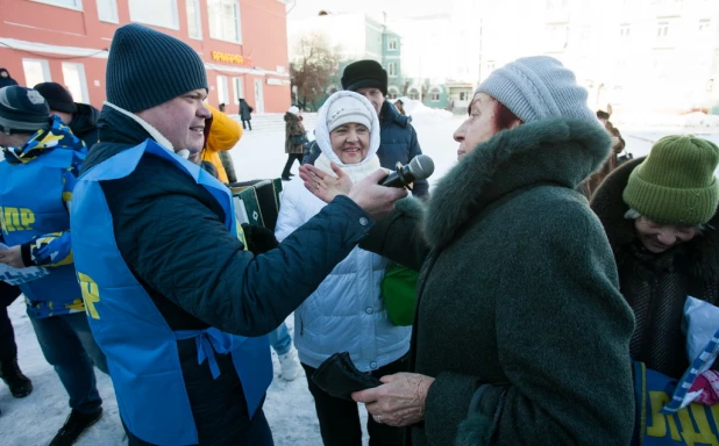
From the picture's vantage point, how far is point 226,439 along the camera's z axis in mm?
1403

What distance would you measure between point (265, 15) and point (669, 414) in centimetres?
3211

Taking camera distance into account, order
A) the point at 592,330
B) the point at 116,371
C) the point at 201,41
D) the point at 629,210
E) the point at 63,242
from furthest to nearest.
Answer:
1. the point at 201,41
2. the point at 63,242
3. the point at 629,210
4. the point at 116,371
5. the point at 592,330

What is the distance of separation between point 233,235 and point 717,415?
1.72 metres

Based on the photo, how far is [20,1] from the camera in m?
14.8

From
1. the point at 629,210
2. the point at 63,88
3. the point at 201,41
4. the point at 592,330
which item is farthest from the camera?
the point at 201,41

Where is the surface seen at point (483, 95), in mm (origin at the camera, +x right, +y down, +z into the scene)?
(380, -391, 1257)

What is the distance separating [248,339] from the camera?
144cm

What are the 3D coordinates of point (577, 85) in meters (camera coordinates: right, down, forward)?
(0.61, -0.39, 1.15)

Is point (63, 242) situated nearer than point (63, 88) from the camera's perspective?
Yes

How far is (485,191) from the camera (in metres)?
1.06

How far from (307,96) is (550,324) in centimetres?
4239

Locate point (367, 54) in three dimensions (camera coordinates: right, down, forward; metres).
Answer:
(0.91, -20.38, 49.31)

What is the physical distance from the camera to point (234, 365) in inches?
54.6

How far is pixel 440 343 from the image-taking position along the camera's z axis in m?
1.10

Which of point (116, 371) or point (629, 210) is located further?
point (629, 210)

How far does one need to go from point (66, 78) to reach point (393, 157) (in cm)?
1917

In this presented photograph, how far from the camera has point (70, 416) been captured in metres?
2.51

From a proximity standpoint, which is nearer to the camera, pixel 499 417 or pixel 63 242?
pixel 499 417

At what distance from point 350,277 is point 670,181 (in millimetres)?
1398

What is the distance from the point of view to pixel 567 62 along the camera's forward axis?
37.4 m

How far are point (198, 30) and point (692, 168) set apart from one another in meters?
26.1

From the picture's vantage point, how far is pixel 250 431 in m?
1.55
